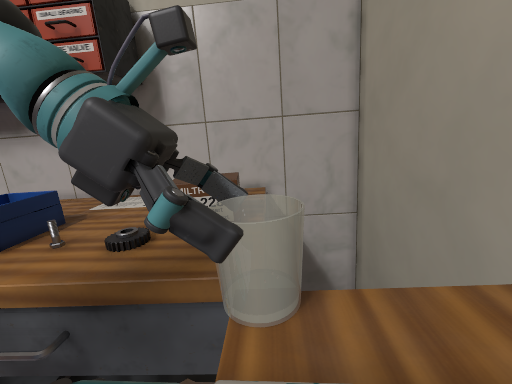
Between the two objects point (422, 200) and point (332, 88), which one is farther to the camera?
point (332, 88)

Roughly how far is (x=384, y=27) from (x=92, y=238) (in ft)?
2.86

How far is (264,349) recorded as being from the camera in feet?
0.58

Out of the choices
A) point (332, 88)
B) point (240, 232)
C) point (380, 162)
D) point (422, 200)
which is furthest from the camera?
point (332, 88)

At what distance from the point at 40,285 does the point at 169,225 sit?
360 millimetres

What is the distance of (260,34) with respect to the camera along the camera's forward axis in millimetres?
807

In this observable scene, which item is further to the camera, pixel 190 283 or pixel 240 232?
pixel 190 283

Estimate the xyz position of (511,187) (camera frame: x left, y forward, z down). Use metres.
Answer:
(-0.339, 0.325, -0.006)

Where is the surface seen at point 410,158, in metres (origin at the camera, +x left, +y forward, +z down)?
(-0.350, 0.555, -0.076)

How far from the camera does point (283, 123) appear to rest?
86.7cm

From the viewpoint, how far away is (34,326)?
0.40 metres

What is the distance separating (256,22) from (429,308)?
89.3 centimetres

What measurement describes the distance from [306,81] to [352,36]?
0.20 m

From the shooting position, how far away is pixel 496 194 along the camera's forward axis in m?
0.35

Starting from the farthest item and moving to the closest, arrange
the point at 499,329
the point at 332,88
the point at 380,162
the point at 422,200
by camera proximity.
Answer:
the point at 332,88, the point at 380,162, the point at 422,200, the point at 499,329

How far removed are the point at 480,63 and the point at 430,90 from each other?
114 mm

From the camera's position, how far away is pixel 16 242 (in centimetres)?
52.2

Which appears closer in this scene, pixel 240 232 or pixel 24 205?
pixel 240 232

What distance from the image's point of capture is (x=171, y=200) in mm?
138

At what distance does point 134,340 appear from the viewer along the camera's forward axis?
39.1 centimetres

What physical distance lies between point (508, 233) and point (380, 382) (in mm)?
332

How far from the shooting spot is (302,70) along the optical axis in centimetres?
82.5

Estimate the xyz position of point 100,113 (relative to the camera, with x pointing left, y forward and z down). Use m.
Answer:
(0.100, 0.158, -0.051)
